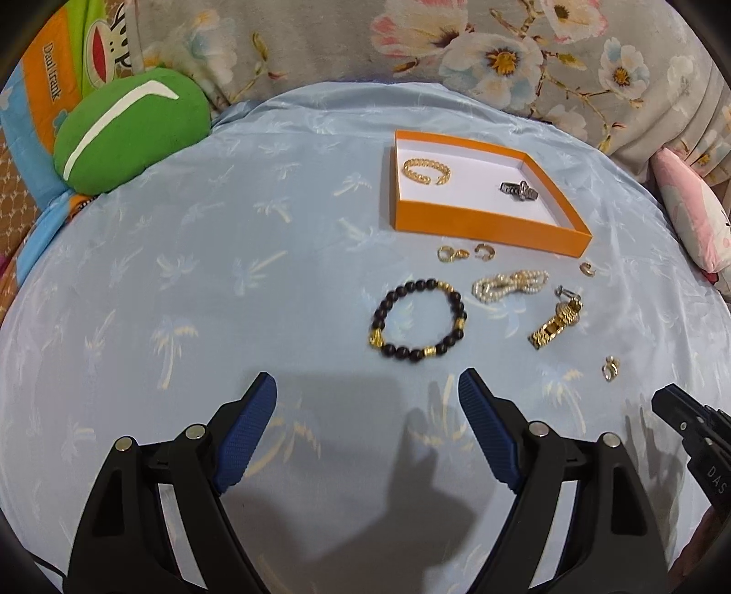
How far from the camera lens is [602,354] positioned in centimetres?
16.0

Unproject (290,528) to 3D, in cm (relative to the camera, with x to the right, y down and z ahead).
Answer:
(-3.5, 11.0, 9.6)

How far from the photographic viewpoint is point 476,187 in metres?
0.30

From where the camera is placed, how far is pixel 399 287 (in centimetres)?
18.9

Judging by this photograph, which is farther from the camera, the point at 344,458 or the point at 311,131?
the point at 311,131

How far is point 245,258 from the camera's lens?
0.689ft

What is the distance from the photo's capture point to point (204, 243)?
222 mm

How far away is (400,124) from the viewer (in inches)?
15.91

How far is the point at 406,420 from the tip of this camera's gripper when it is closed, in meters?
0.04

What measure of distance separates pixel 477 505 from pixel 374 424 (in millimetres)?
71

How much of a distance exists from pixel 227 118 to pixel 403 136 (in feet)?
1.35

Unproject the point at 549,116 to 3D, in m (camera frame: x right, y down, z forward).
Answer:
(0.420, -0.412, 0.440)

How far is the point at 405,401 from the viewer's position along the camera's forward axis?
0.14 metres

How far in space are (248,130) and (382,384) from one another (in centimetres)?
46.1

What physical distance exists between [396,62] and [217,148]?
367 mm

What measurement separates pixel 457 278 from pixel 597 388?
0.461 ft

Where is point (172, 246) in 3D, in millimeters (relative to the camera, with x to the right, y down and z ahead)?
(-184, -48, 220)

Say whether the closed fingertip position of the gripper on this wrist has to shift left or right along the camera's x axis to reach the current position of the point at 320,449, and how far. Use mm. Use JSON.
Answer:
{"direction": "left", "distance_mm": 22}

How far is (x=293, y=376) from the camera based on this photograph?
150 millimetres

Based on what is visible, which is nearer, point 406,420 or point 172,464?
point 172,464

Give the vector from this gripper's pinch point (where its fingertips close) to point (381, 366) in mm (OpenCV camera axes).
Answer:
(9, 5, 26)

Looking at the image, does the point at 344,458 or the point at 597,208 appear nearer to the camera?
the point at 344,458

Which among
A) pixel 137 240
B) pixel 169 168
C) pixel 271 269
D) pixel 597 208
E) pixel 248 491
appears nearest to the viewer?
pixel 248 491

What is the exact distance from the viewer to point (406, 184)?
0.29 meters

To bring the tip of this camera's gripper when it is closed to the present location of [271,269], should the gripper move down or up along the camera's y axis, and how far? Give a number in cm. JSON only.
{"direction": "up", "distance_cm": 5.5}

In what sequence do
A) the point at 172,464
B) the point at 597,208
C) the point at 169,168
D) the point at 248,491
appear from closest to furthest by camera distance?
the point at 172,464, the point at 248,491, the point at 597,208, the point at 169,168

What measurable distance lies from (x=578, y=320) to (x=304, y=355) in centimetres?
20.9
